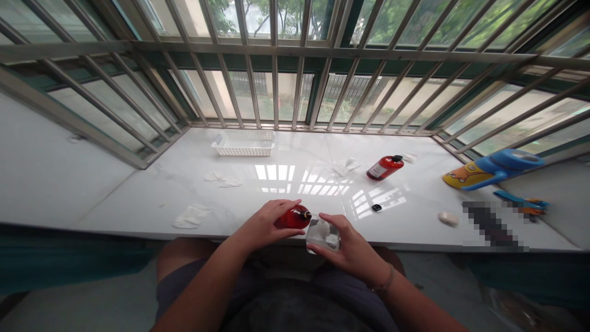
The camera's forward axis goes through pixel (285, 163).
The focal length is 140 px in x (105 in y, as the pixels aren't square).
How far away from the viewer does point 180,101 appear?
733 millimetres

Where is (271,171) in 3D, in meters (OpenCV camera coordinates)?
(-0.127, 0.095, 1.302)

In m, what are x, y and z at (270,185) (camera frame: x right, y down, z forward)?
(-0.167, 0.322, 1.595)

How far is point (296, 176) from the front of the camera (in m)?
1.49

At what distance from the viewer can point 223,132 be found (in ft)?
2.31

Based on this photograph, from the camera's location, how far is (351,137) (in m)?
0.83

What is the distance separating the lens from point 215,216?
1.448ft

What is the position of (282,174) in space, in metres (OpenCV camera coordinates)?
(-0.033, 0.126, 1.304)

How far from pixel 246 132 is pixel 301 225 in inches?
23.12

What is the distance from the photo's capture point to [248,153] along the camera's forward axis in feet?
2.06

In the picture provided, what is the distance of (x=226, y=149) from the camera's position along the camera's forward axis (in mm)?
621

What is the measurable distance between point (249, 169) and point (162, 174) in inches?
29.00

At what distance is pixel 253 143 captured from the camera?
704 millimetres

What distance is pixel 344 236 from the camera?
27.2 centimetres
